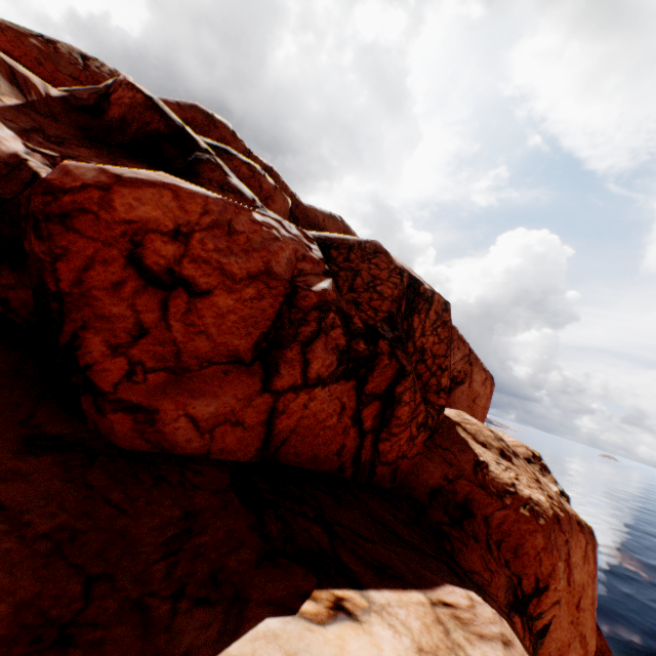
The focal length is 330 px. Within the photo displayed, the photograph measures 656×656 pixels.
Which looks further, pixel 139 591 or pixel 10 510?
pixel 10 510

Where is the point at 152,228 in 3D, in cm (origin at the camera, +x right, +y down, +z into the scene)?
(-356, -202, 664)

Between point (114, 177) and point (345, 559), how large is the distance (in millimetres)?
8150

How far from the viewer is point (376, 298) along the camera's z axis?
10727 mm

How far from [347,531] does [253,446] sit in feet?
9.27

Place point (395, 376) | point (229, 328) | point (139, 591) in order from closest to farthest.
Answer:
point (139, 591) < point (229, 328) < point (395, 376)

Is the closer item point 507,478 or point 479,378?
point 507,478

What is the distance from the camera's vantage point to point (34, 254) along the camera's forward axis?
6.36 metres

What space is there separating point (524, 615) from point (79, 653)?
14142 millimetres

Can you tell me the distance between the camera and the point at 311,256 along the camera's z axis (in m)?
9.71

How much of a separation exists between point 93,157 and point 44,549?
12.1 meters

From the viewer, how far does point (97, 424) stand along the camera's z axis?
632cm

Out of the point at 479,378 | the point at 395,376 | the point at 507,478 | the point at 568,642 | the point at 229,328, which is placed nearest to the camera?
the point at 229,328

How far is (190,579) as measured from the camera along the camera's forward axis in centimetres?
429

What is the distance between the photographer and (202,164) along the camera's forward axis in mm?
15109

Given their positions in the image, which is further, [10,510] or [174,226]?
[174,226]

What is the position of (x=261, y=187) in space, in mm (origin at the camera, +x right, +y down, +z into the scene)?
(-4072, -8681, 20203)

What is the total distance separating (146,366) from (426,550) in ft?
25.5

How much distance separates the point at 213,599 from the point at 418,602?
9.22 ft

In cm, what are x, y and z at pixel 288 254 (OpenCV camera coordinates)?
(-108, -201, 901)

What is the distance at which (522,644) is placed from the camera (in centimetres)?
563

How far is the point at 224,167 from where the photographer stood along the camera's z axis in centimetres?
1630

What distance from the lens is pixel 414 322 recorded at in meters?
12.8
